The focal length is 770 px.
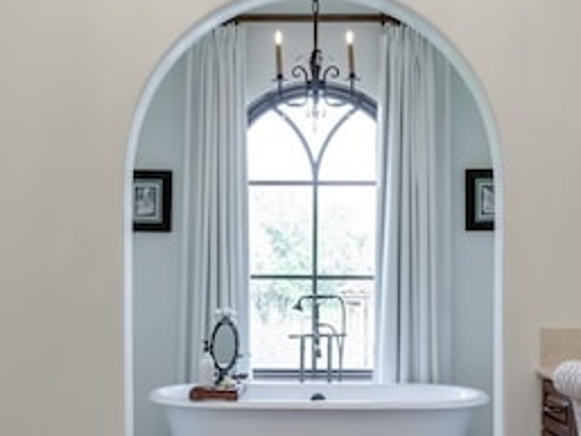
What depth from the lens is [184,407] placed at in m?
3.80

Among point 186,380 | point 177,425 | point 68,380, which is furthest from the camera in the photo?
point 186,380

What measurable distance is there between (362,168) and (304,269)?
0.77m

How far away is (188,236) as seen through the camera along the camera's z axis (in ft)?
15.7

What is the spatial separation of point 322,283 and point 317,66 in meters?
1.43

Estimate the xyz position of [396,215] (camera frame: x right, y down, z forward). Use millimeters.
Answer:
(654, -3, 4724)

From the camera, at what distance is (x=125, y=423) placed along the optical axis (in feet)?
10.2

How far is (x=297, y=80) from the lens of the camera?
198 inches

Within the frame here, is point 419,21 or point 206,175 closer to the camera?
point 419,21

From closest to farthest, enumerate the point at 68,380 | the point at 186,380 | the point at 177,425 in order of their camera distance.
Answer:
the point at 68,380 < the point at 177,425 < the point at 186,380

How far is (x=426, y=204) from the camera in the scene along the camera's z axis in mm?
4704

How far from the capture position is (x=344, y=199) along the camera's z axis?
508cm

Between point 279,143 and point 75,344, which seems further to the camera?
point 279,143

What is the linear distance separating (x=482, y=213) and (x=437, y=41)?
1.78m

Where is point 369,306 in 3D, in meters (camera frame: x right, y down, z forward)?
(0.52, 0.58, 4.98)

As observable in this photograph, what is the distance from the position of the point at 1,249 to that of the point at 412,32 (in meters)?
2.85

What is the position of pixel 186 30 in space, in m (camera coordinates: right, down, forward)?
(-0.42, -0.75, 3.24)

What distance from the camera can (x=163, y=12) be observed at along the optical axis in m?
3.25

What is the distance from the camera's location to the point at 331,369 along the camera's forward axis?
476 cm

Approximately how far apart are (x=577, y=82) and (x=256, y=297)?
254 centimetres

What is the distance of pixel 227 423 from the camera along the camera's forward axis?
3.73m

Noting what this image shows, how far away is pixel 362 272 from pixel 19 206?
2455 millimetres

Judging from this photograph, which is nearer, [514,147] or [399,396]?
[514,147]
